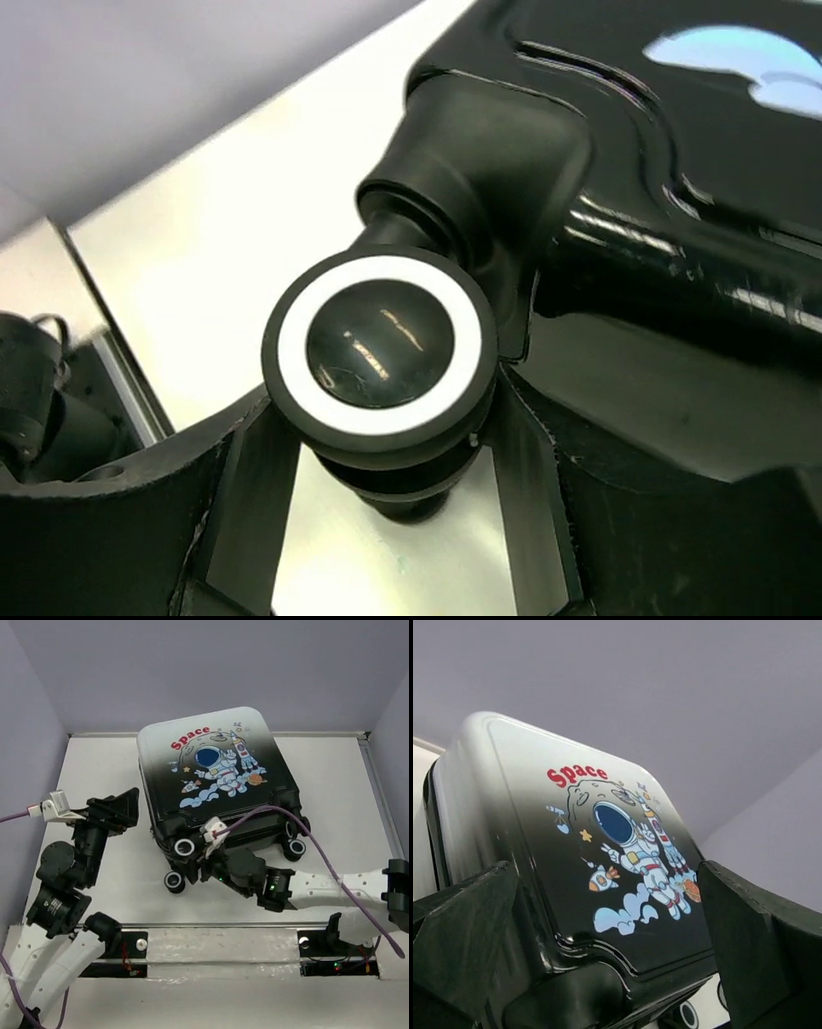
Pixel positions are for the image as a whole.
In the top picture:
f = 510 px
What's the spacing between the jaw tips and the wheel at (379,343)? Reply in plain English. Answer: The gap from the gripper tips to the wheel at (379,343) is around 1.5 in.
